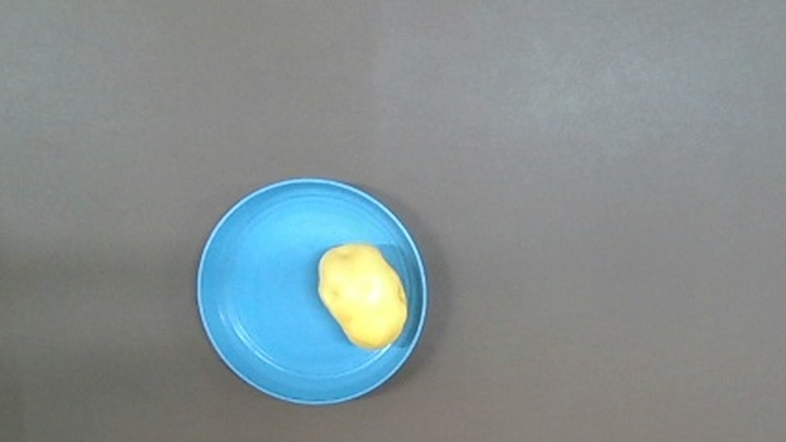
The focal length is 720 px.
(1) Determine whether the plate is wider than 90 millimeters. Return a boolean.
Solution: true
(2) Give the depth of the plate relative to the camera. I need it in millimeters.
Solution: about 643 millimeters
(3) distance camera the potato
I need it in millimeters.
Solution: about 591 millimeters
